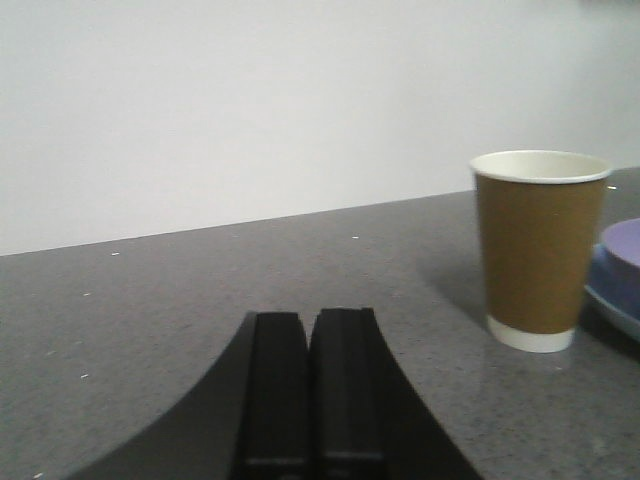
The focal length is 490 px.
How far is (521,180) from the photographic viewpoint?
315 mm

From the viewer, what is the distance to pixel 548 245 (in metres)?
0.328

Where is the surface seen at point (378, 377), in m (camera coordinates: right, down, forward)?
(0.013, 0.030, 0.093)

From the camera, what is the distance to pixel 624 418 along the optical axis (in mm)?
292

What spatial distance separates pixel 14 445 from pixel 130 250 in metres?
0.330

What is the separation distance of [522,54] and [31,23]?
642mm

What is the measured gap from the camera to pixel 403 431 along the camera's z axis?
0.078m

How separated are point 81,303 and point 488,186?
38.5 cm

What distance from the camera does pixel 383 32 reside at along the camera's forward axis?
2.174ft

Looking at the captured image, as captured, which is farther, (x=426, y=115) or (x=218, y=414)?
(x=426, y=115)

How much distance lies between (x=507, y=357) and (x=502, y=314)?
3.0 centimetres

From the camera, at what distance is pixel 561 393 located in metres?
0.316

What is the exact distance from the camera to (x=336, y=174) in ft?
2.316

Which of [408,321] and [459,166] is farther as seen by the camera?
[459,166]

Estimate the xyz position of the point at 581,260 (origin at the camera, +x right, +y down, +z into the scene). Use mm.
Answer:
(183, 28, 334)

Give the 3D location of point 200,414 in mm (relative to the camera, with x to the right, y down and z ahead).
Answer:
(-17, 30, 78)

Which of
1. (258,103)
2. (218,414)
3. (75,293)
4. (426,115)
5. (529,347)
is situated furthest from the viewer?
(426,115)

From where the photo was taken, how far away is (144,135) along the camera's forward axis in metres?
0.627

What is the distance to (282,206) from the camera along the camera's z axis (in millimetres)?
701

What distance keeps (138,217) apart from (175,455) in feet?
2.050

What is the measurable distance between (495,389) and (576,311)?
0.288 ft

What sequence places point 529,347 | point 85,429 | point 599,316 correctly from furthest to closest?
point 599,316
point 529,347
point 85,429

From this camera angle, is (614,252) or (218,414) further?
(614,252)
